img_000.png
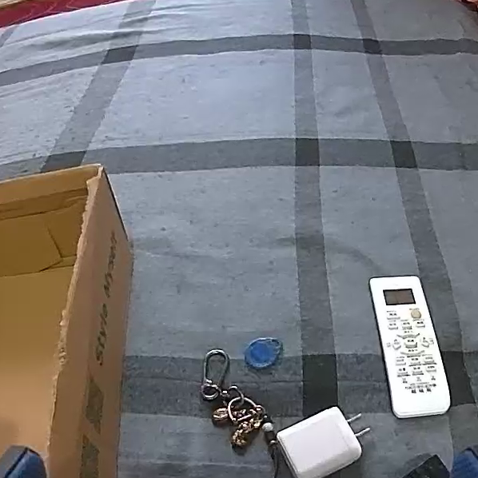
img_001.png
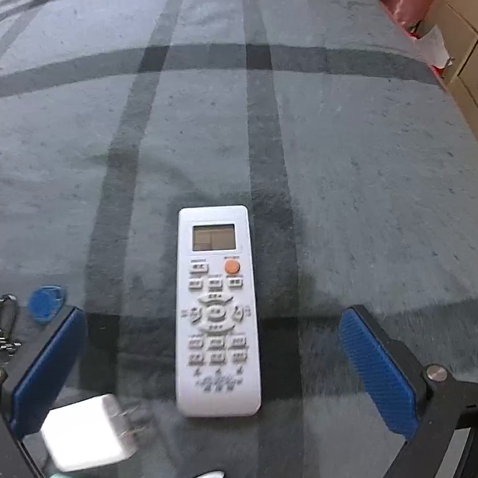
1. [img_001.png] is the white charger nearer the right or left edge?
Left.
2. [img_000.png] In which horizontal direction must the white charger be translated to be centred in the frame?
Left.
